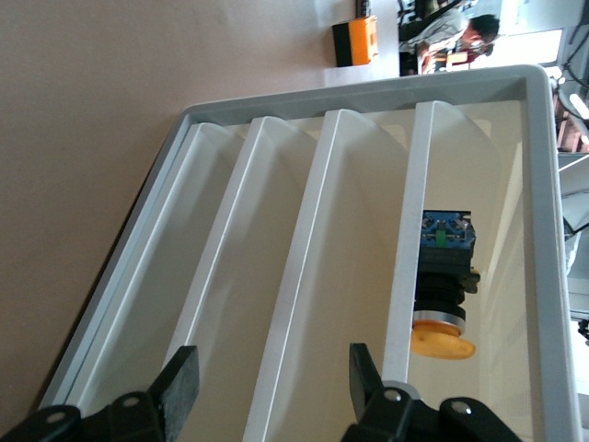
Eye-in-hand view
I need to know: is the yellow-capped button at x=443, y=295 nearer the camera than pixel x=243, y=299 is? yes
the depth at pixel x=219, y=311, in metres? 0.239 metres
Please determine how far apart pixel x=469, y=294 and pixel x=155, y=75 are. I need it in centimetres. 29.1 centimetres
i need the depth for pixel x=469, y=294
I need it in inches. 8.5 inches
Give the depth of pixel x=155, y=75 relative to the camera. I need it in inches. 11.7 inches
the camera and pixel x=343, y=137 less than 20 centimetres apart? no
